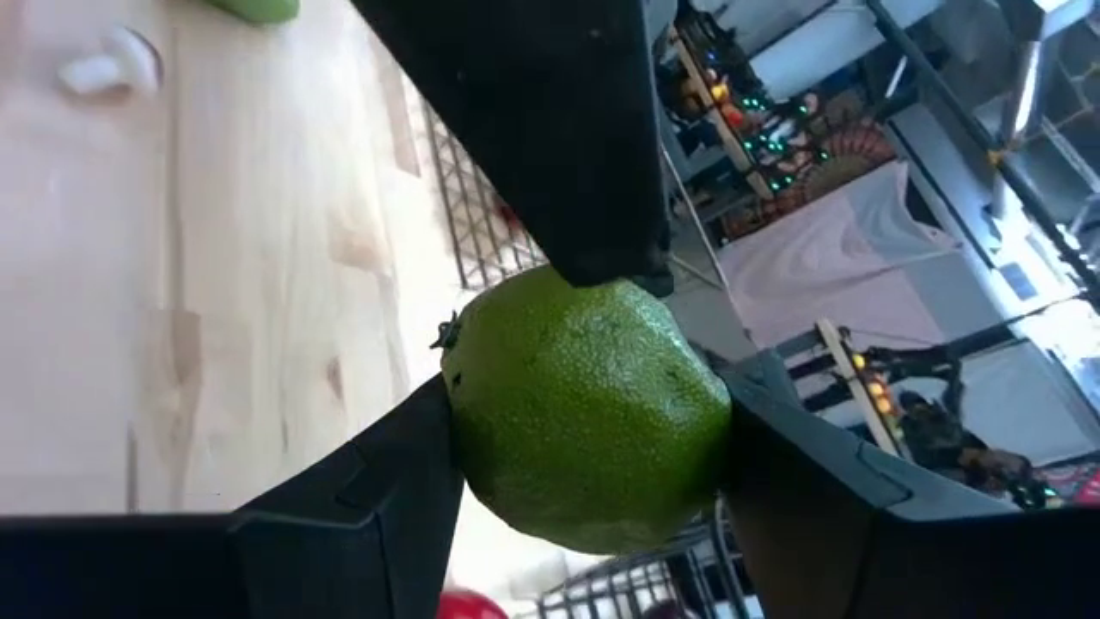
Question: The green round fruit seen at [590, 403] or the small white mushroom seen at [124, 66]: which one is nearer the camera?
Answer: green round fruit

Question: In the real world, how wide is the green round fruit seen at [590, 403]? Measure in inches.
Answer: 1.6

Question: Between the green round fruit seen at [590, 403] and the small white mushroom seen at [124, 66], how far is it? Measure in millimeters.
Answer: 275

